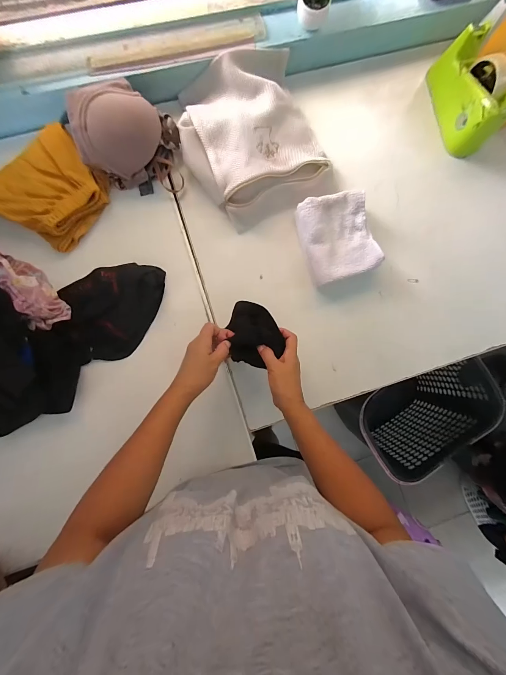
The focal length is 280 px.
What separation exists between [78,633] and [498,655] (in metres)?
0.26

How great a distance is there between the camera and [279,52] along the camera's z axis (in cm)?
55.0

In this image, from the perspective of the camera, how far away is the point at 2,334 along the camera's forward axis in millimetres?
453

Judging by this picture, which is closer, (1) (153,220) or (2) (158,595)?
(2) (158,595)

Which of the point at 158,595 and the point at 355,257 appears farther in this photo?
the point at 355,257

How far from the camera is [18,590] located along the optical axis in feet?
0.73

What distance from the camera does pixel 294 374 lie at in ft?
1.43

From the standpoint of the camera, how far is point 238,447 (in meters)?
0.55

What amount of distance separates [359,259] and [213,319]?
0.31m

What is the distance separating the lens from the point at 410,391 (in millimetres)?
1303

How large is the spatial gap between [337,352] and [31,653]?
0.54 metres

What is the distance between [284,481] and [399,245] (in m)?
0.54

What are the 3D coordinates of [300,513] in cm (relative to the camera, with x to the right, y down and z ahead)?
(4.8, 17.5, 28.2)

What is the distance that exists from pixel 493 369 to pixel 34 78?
5.911 ft

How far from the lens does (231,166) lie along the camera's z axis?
53.3 centimetres

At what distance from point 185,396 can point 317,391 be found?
0.29 metres

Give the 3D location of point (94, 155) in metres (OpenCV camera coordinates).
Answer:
(-0.278, -0.319, 0.495)

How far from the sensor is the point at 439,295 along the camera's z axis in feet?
1.97

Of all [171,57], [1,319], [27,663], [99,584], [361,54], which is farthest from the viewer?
[361,54]

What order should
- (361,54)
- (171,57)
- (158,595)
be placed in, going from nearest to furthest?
(158,595), (171,57), (361,54)

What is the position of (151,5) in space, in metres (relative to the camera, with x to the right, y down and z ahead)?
(-0.177, -0.581, 0.494)

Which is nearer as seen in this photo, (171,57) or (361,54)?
(171,57)

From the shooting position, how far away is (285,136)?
54.8 centimetres
